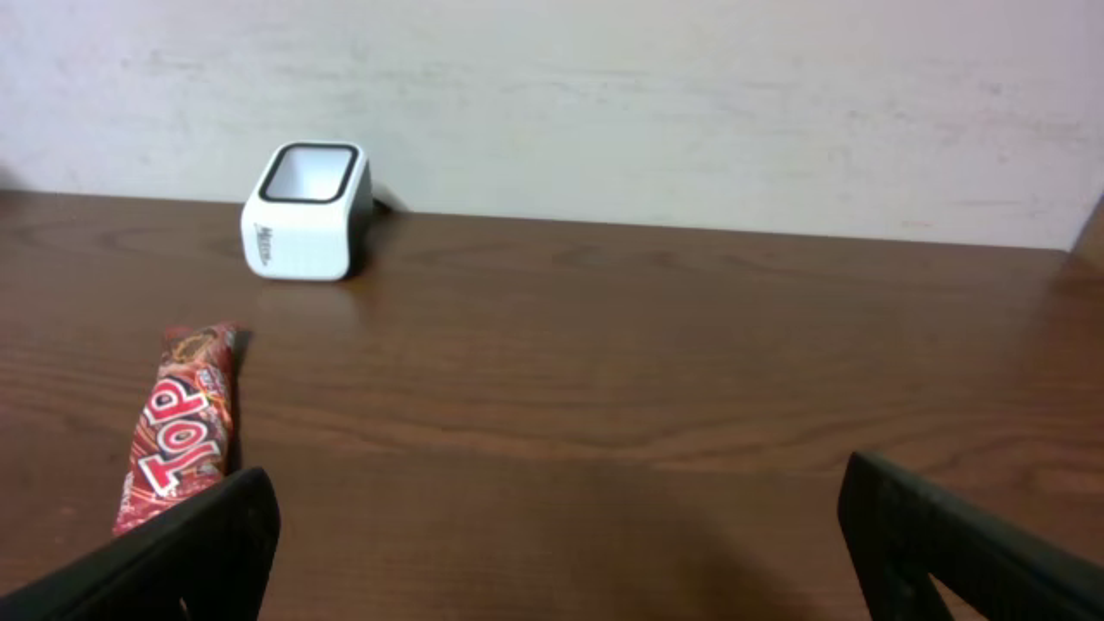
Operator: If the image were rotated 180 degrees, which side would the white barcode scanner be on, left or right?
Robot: right
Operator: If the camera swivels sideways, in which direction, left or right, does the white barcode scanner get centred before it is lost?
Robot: left
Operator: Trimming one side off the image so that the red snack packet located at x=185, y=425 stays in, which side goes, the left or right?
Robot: right
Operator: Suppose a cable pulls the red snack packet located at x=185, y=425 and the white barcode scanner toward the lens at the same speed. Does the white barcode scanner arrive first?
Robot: no
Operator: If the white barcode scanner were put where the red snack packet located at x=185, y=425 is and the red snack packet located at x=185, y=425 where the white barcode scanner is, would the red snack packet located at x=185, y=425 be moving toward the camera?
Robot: no
